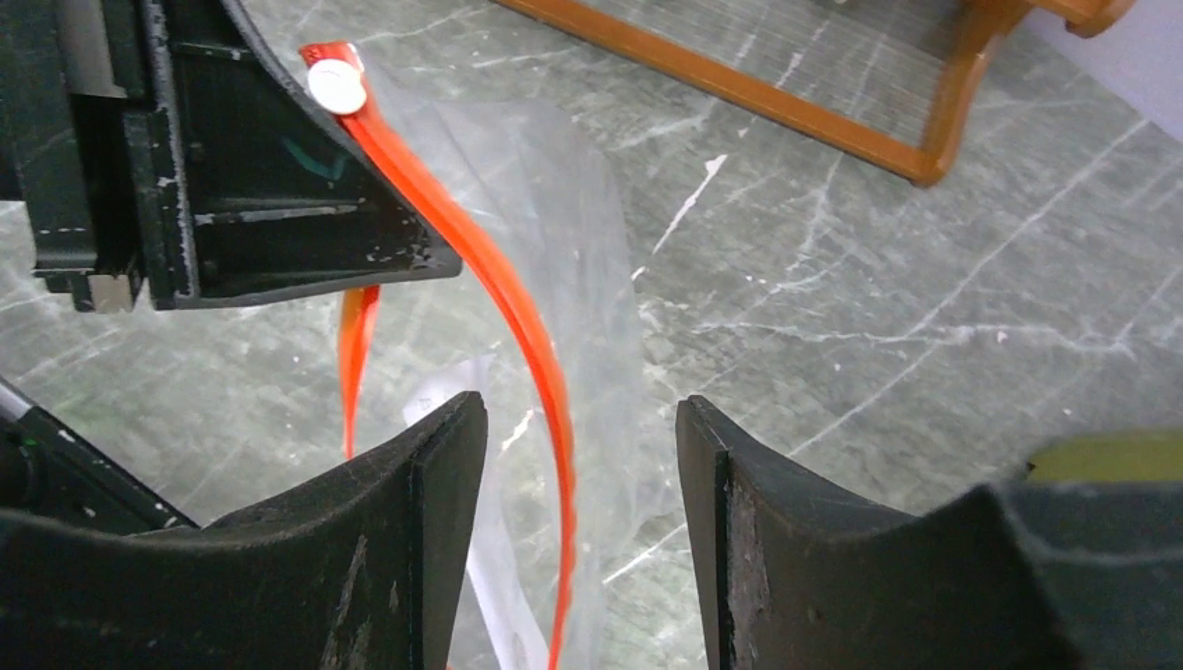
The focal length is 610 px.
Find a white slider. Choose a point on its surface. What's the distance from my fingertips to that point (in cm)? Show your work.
Where the fingertips would meet: at (579, 408), depth ≈ 14.9 cm
White slider: at (336, 85), depth ≈ 16.2 cm
Forward = object depth - fingertip depth = 16.2 - 14.9 = 1.3 cm
Right of the fingertips ≈ -6.6 cm
Down from the fingertips ≈ -8.5 cm
Distance = √(forward² + right² + down²) = √(1.3² + (-6.6)² + (-8.5)²) = 10.8 cm
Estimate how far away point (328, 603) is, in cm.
6.2
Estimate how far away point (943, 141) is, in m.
0.453
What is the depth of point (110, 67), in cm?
12.5
